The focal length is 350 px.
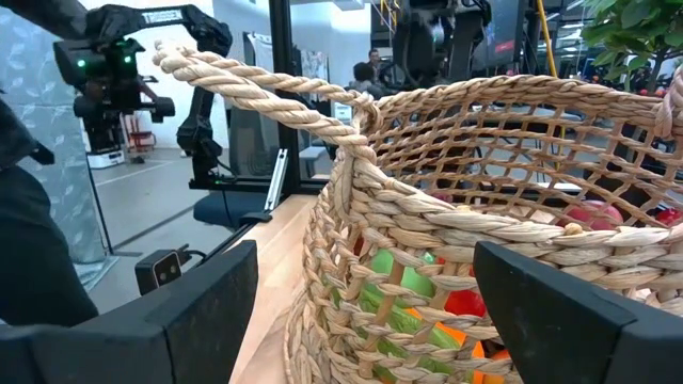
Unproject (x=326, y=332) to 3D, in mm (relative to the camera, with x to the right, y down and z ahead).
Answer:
(-8, 90, 225)

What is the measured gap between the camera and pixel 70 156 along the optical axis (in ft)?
6.790

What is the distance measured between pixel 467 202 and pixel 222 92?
351 millimetres

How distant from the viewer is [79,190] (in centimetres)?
211.9

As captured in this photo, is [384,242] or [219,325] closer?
[219,325]

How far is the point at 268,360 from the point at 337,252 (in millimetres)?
192

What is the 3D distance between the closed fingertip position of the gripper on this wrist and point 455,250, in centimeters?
5.2

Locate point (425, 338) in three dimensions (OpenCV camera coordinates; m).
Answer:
(0.041, 0.069, 0.165)

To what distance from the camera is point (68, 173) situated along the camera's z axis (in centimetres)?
206.0

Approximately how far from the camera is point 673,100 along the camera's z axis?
0.816ft

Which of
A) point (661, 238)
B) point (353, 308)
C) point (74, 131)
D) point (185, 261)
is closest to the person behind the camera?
point (661, 238)

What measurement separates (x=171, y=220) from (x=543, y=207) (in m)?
2.979

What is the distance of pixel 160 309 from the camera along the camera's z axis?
0.061 meters

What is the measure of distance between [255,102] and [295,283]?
35.8 cm

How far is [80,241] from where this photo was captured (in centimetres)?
213.2

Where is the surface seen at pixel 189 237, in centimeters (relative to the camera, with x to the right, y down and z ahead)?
(-110.8, 31.7, 256.5)

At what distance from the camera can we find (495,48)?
3.472 feet

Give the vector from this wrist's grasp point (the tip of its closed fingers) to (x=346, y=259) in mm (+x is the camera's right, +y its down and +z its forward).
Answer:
(-6, 19, 89)

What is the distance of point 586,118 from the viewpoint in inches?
12.44

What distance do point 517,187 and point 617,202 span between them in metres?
0.097

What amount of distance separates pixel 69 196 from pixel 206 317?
2.557 m

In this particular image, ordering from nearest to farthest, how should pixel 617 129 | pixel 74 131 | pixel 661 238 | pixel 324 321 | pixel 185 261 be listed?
pixel 661 238 → pixel 324 321 → pixel 617 129 → pixel 185 261 → pixel 74 131

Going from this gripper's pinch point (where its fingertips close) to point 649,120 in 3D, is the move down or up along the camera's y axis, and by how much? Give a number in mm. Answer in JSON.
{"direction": "up", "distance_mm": 78}

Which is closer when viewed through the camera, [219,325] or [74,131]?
[219,325]

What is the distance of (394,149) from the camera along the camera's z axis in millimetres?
365

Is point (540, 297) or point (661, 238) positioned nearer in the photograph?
point (540, 297)

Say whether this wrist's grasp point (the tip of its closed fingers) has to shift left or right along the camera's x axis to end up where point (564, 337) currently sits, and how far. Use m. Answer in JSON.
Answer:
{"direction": "right", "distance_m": 0.037}
